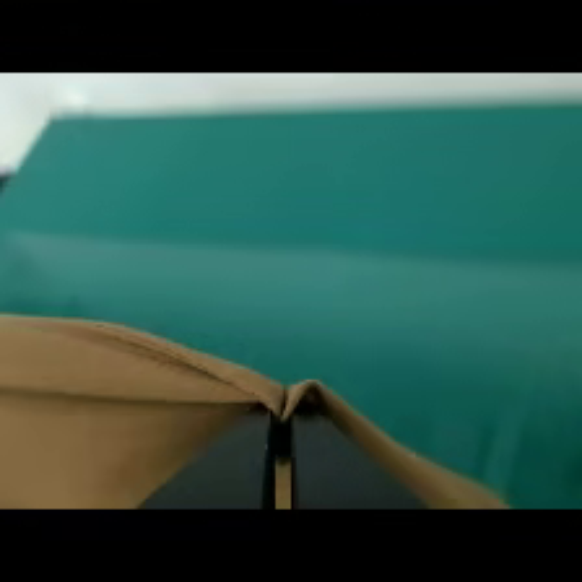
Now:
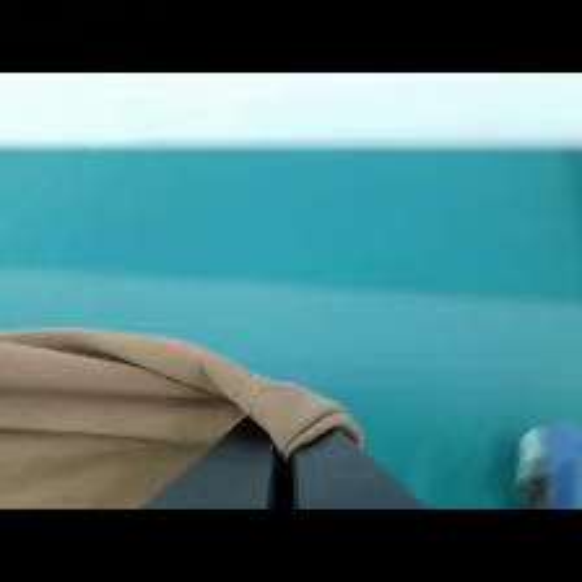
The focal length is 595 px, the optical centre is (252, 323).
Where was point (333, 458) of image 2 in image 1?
on the gripper
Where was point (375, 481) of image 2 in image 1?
on the gripper
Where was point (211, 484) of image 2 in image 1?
on the gripper
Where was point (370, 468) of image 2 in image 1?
on the gripper
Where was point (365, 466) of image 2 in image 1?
on the gripper
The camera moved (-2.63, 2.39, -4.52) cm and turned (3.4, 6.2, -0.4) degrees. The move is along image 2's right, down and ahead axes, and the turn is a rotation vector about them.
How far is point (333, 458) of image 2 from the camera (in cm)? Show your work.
Same point in image 1: it moves with the camera, so can't triangulate
Estimated depth: about 12.6 cm
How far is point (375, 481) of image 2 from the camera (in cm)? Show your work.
Same point in image 1: it moves with the camera, so can't triangulate
Estimated depth: about 11.5 cm
